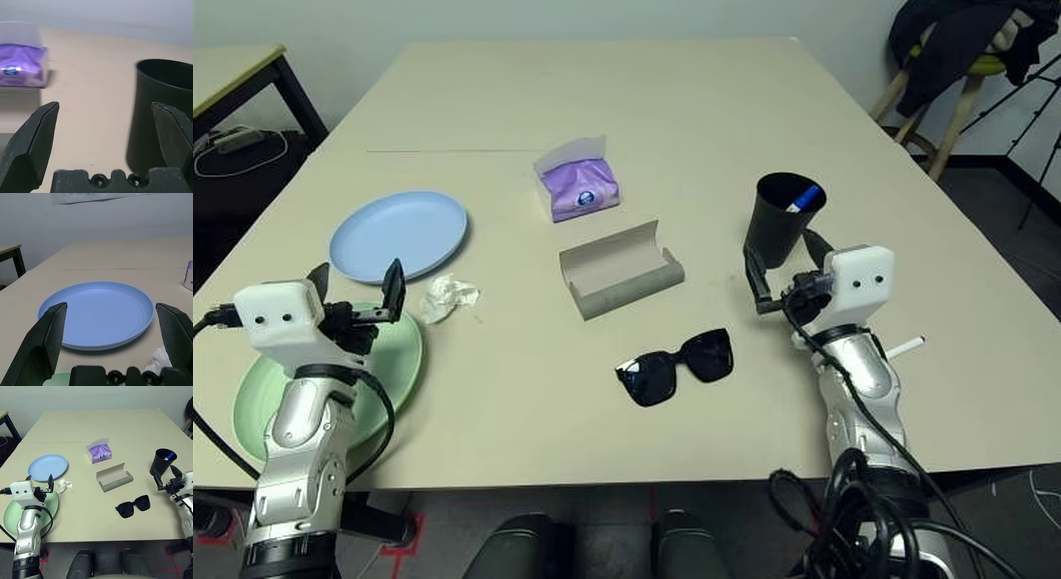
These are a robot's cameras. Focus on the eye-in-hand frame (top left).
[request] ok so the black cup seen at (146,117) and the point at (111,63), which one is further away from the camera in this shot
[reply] The point at (111,63)
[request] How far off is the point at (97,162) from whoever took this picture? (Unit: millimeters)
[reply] 211 millimeters
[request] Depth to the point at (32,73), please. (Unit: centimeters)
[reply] 33.5 centimeters
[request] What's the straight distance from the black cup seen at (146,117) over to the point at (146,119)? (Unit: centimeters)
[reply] 0.2 centimeters
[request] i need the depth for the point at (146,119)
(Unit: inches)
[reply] 6.6 inches
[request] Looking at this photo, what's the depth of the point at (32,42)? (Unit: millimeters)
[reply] 348 millimeters
